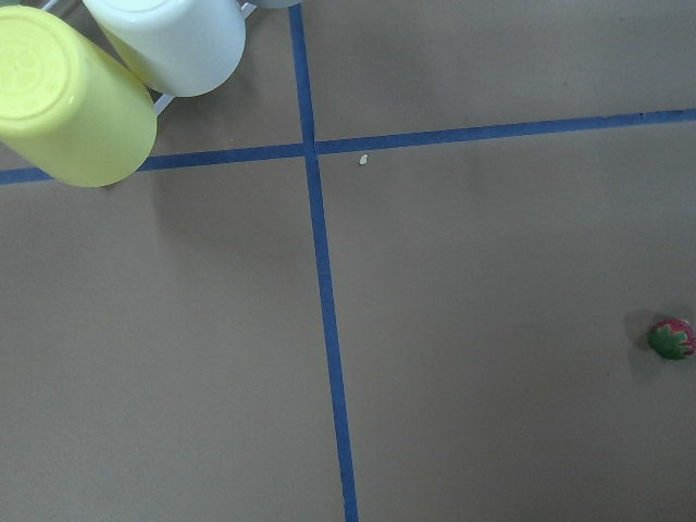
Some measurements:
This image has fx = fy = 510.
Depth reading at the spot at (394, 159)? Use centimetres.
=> Its depth is about 38 cm.
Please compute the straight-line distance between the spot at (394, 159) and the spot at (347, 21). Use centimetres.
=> Looks like 11 cm.
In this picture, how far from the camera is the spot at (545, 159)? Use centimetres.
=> Looks like 39 cm.
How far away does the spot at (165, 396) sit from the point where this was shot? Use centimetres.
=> 37 cm.
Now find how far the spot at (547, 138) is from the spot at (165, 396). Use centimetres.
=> Around 35 cm.
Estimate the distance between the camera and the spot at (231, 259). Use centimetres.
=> 37 cm, roughly.
